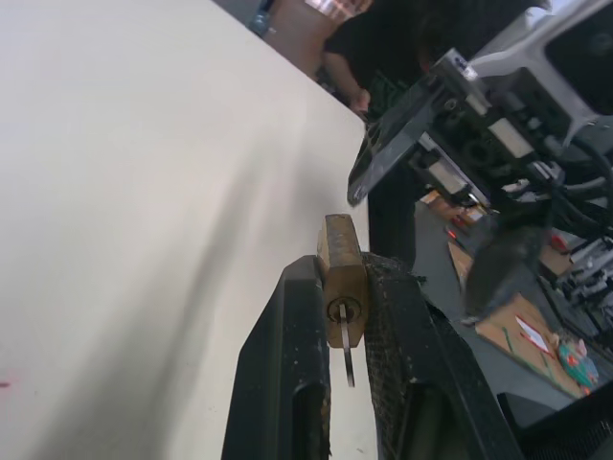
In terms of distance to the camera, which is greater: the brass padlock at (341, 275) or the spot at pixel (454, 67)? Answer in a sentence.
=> The spot at pixel (454, 67) lies farther out.
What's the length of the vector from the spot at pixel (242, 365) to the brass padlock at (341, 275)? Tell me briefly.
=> 3.3 centimeters
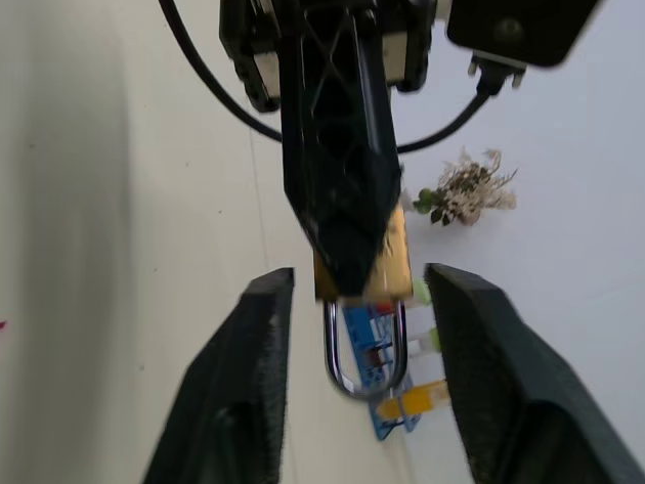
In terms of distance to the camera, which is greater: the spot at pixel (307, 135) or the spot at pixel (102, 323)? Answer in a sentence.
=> The spot at pixel (102, 323) lies farther out.
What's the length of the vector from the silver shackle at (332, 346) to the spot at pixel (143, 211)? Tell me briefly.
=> 17.4 centimeters
